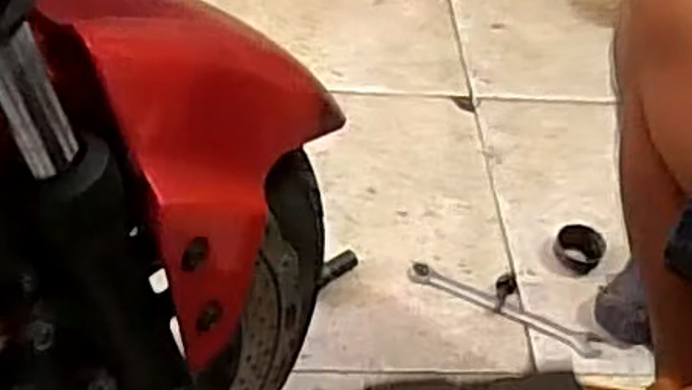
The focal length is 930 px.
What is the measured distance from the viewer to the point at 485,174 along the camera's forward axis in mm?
1091

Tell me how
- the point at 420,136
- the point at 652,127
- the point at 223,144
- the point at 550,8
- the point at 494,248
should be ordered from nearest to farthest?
the point at 223,144 → the point at 652,127 → the point at 494,248 → the point at 420,136 → the point at 550,8

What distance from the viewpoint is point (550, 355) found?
91.8 cm

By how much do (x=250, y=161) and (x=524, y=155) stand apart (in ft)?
2.154

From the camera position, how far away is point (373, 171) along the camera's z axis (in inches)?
42.02

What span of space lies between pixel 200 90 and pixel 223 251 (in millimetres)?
87

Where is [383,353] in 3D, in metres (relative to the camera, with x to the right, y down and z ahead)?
(0.036, 0.153, 0.906)

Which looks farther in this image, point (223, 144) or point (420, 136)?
point (420, 136)

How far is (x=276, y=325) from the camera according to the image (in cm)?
66.4

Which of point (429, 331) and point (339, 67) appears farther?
point (339, 67)

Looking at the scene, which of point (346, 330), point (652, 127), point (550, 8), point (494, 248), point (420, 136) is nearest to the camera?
point (652, 127)

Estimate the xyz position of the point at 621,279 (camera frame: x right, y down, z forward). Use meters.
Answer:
(0.272, 0.083, 0.933)

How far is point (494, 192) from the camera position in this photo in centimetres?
107.1

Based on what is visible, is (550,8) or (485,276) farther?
(550,8)

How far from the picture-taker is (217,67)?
0.501 m

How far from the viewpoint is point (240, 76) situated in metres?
0.516

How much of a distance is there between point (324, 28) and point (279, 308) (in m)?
0.638

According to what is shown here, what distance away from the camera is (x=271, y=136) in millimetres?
533

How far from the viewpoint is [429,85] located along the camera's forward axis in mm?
1187

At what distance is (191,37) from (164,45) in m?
0.022

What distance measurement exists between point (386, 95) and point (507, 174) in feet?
0.596

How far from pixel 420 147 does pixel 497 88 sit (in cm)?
16.0

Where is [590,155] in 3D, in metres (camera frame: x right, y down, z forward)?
(0.291, -0.047, 1.120)
